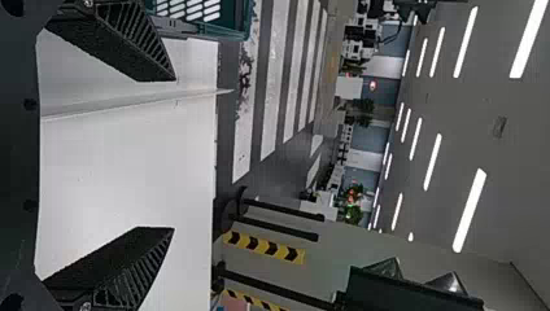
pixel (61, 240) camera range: 0.34 metres
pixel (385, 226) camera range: 9.87 metres
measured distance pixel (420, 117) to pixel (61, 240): 8.79 metres
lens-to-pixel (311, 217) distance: 2.82 metres
